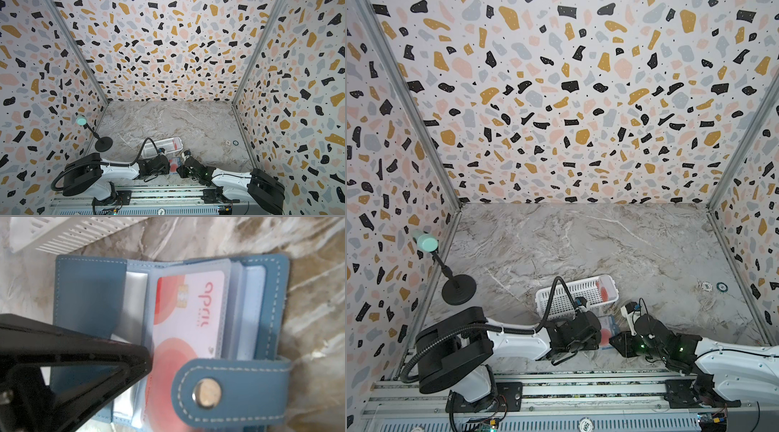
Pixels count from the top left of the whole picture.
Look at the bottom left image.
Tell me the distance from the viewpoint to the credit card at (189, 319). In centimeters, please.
The credit card at (189, 319) sits about 10.6 centimeters away.
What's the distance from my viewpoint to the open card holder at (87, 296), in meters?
About 0.151 meters from the camera.
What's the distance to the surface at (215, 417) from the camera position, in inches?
Roughly 2.7 inches.
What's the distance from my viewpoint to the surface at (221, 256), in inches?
4.4 inches, roughly.
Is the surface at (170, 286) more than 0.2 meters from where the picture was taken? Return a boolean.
False
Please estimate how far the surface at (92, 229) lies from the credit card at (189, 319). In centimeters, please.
Roughly 10.9 centimeters.
